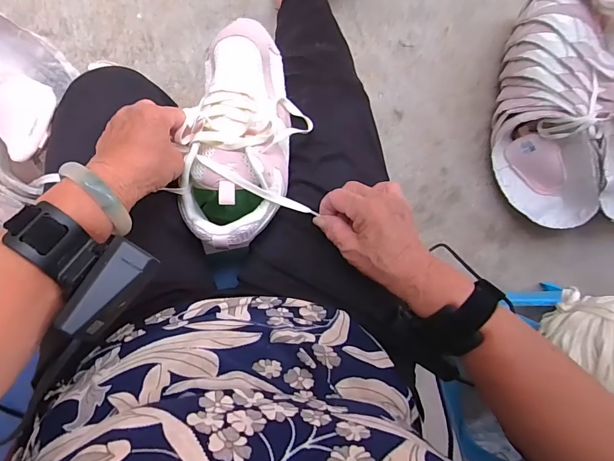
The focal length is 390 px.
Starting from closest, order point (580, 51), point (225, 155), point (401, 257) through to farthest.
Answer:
point (401, 257), point (225, 155), point (580, 51)

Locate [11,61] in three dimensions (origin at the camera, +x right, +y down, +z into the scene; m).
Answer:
(-0.325, -0.186, 0.385)

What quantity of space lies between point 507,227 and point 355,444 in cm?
76.6

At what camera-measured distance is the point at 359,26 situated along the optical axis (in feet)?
2.569

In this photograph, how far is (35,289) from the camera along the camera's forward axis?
22.8 centimetres

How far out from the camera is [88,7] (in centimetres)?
66.4

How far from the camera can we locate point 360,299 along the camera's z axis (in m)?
0.399

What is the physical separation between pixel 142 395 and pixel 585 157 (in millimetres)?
804

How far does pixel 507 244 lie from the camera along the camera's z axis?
2.908ft

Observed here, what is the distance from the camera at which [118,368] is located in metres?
0.292

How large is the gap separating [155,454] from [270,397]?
0.084 meters

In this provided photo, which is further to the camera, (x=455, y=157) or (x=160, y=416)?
(x=455, y=157)

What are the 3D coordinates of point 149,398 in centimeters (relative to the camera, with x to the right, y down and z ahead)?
(-11.1, 11.7, 26.8)

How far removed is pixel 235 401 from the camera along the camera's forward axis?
0.800ft

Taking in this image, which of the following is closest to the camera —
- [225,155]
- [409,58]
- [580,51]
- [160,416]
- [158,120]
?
[160,416]

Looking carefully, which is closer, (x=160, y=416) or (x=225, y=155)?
(x=160, y=416)

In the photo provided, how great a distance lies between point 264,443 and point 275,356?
0.264ft

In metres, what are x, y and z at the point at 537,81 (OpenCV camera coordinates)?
(0.400, -0.264, 0.719)

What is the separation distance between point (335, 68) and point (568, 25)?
1.630 ft

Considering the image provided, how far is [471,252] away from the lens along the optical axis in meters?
0.859

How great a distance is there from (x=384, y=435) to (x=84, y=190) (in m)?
0.249

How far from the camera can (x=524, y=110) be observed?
745mm
